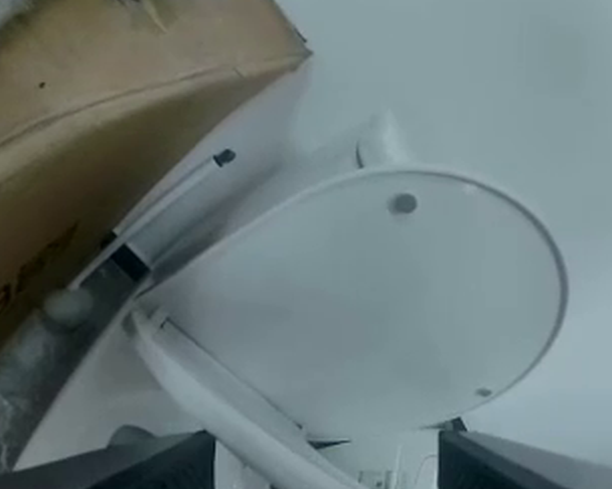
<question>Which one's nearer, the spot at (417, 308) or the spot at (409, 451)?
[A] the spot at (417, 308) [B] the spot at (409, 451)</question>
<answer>[A] the spot at (417, 308)</answer>
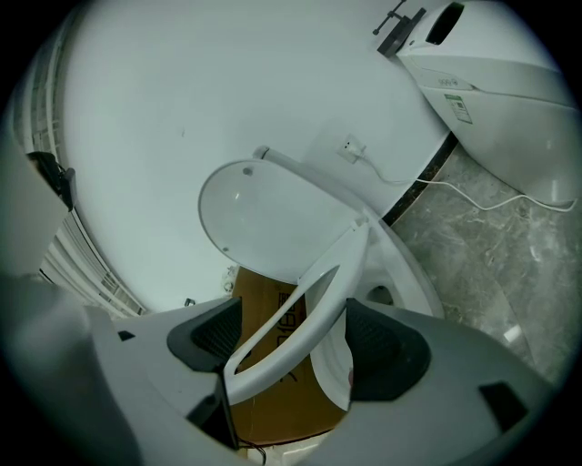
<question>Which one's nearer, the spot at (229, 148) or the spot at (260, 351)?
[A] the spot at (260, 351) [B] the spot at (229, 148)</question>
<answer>[A] the spot at (260, 351)</answer>
